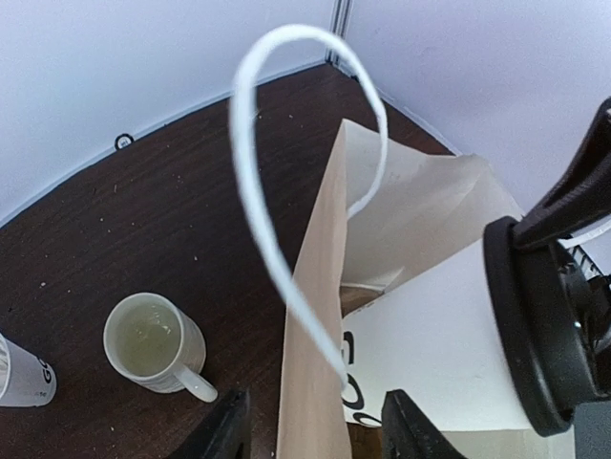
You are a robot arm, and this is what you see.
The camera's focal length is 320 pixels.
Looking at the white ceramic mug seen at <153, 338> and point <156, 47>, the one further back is point <156, 47>.
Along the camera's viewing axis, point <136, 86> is 19 inches out.
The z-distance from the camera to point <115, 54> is 16 inches.
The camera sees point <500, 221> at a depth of 4 inches.
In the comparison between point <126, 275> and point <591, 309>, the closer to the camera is point <591, 309>.
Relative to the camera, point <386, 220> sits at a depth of 11 inches.
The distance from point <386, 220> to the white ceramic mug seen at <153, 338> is 12 inches.
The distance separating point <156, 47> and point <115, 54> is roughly 3 inches.
